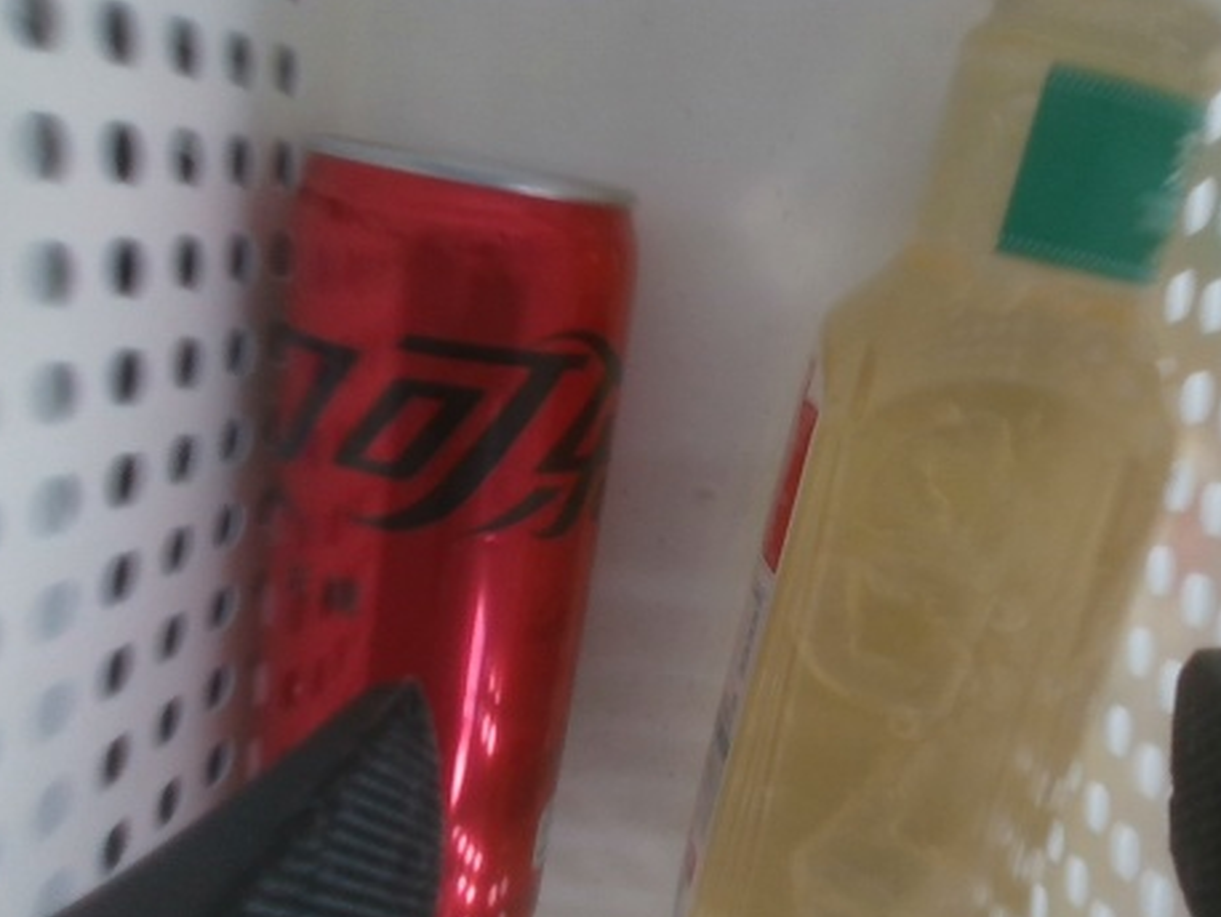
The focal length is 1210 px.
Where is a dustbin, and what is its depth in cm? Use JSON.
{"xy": [83, 371], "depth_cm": 17.5}
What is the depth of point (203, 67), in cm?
18.9
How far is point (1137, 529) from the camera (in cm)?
21.4
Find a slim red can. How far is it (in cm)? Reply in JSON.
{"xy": [443, 478], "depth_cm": 19.7}
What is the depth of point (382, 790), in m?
0.104
